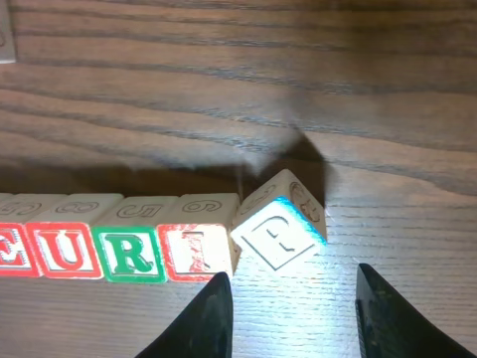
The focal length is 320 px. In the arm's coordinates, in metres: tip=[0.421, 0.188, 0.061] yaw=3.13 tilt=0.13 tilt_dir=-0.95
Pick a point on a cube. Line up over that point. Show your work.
Cube: at (280, 219)
Spot straight below the gripper: (292, 233)
Error right in the picture ≈ -0.005 m
Error up in the picture ≈ 0.006 m
Picture right, in the arm's axes = (cos(yaw), sin(yaw)) = (cos(3.13), sin(3.13)) = (-1.000, 0.012)
Picture up, in the arm's axes = (-sin(yaw), cos(yaw)) = (-0.012, -1.000)
Move = error right × picture right + error up × picture up = -0.005 × (-1.000, 0.012) + 0.006 × (-0.012, -1.000) = (0.005, -0.006) m
New position = tip + move = (0.421, 0.188) + (0.005, -0.006) = (0.426, 0.182) m
Length of the move = √(0.005² + (-0.006)²) = 0.008 m
Lined up to begin with (within 0.02 m)? 0.008 < 0.02, so yes
